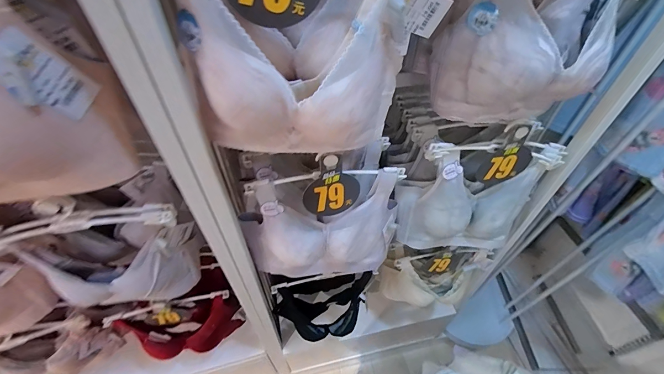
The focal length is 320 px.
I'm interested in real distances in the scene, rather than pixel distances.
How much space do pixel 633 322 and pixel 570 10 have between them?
4.456 ft

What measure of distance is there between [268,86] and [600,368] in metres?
1.739

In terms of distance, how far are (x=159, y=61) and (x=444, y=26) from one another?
38.1 cm

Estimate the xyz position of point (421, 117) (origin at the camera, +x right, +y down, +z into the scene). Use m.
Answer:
(0.177, -0.137, 0.629)

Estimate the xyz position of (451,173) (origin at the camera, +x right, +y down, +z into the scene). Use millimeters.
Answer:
(219, -24, 584)

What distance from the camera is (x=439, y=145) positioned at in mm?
545

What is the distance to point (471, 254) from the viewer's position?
878mm

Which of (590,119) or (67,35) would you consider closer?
(67,35)

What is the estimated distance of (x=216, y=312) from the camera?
2.586ft

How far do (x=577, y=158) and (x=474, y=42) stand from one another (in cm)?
34.5

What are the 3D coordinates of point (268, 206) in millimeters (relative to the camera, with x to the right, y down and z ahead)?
(-106, 32, 532)

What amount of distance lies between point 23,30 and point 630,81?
754mm

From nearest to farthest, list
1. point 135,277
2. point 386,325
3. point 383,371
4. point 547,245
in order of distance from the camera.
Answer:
1. point 135,277
2. point 386,325
3. point 383,371
4. point 547,245

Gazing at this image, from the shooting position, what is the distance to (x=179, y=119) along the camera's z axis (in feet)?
1.228

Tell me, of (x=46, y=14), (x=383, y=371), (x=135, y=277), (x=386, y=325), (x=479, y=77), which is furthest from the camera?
(x=383, y=371)

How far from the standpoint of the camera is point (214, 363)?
103.2cm

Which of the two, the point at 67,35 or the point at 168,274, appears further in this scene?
the point at 168,274

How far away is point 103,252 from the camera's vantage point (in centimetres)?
58.2

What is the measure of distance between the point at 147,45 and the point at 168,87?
47 mm

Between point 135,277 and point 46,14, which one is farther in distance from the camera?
point 135,277

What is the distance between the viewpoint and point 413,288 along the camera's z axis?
0.864 m

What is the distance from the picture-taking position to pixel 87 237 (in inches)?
22.00

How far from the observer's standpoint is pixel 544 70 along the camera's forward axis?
412mm
